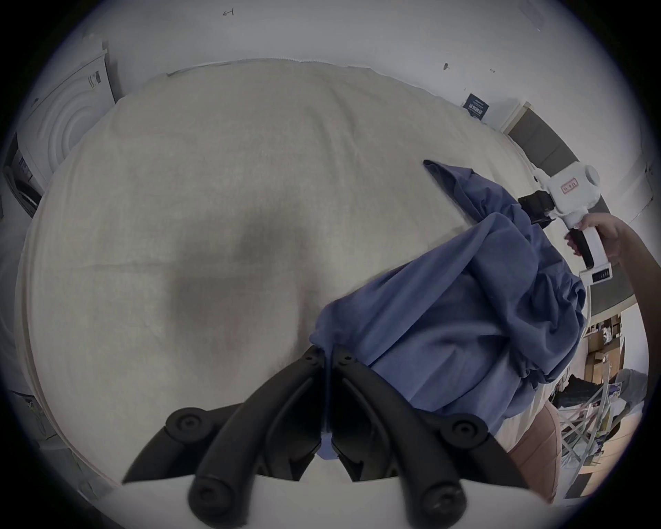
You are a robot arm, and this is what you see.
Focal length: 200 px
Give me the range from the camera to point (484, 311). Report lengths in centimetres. 14.2 cm.
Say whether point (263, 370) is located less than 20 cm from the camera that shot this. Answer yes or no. Yes.
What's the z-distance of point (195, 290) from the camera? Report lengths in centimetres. 11.5 cm.
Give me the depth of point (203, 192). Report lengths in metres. 0.145 m.
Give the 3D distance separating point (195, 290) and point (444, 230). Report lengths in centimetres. 23.3 cm.
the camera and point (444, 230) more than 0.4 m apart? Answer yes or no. No.
